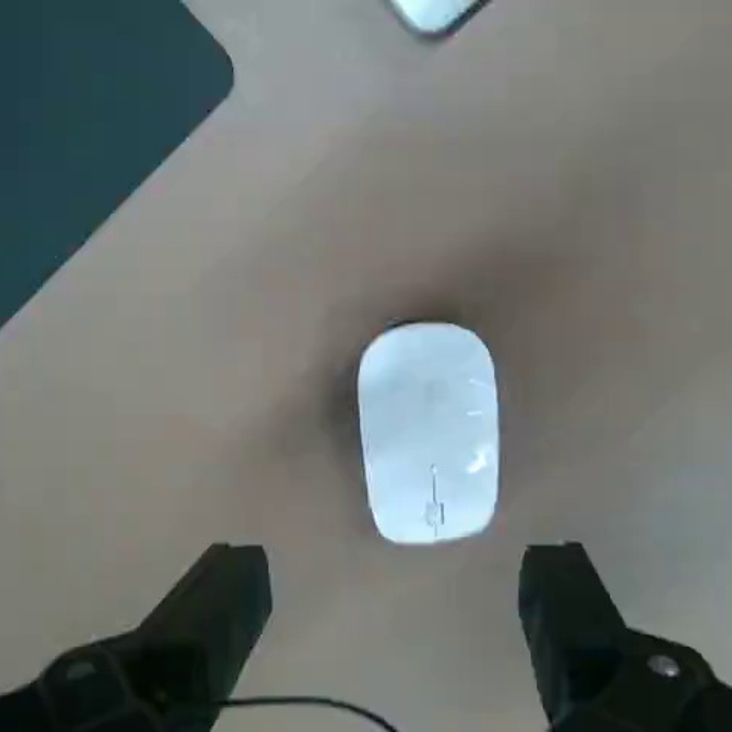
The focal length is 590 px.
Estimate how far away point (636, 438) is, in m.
0.283
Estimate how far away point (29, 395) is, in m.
0.245
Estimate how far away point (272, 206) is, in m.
0.223
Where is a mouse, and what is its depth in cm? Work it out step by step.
Location: (427, 389)
Edges: (362, 437), (497, 427)
Apparent size = √((497 − 362)² + (437 − 427)²) = 135 px
Physical size ≈ 5.5 cm
Distance = focal length × physical size / apparent size = 590 × 5.5 / 135 = 24.0 cm
